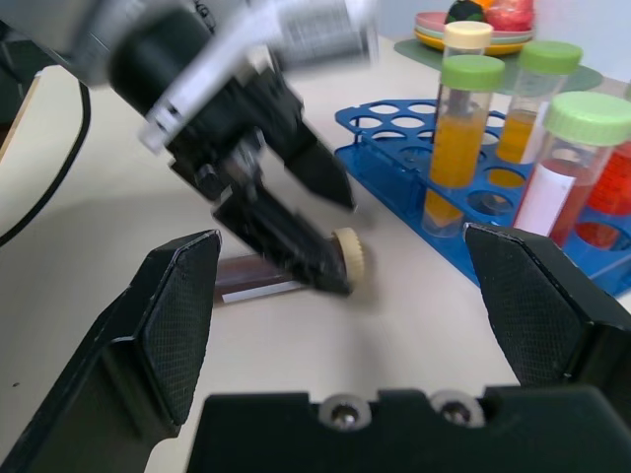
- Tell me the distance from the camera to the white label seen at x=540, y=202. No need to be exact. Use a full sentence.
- The range from the camera to the white label seen at x=540, y=202 is 187mm.
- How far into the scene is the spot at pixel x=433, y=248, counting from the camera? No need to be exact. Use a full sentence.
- The camera depth at the spot at pixel x=433, y=248 is 257mm.
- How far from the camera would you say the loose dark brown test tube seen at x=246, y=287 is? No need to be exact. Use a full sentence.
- The camera depth at the loose dark brown test tube seen at x=246, y=287 is 211mm.
